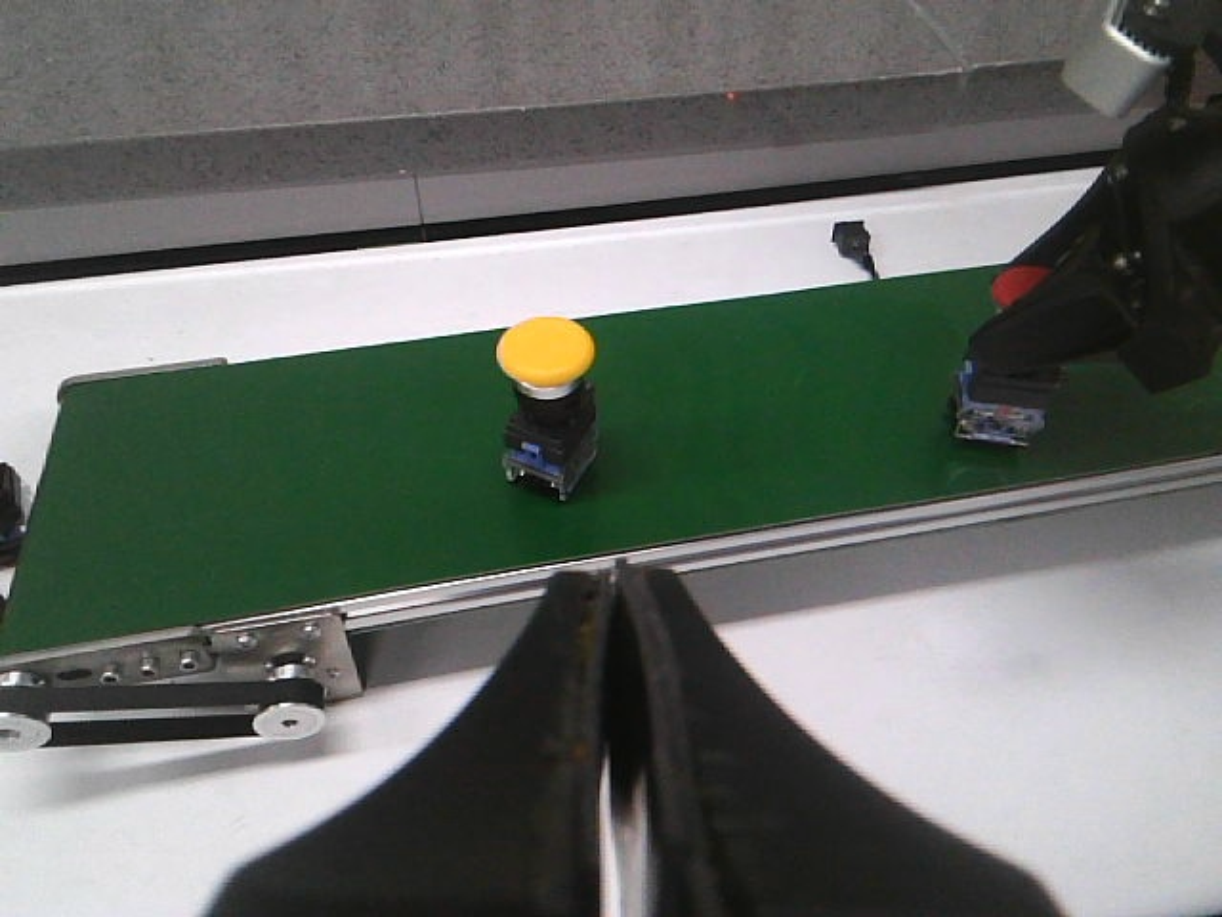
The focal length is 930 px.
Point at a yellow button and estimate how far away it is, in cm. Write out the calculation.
Position in the image: (541, 352)
Edges: (497, 352), (594, 352)
Size in the image = 594 − 497 = 97 px
Physical size ≈ 3.6 cm
Depth = focal length × physical size ÷ size in the image = 930 × 3.6 ÷ 97 = 34.5 cm
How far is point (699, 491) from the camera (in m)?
0.411
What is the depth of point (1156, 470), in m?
0.424
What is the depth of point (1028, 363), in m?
0.373
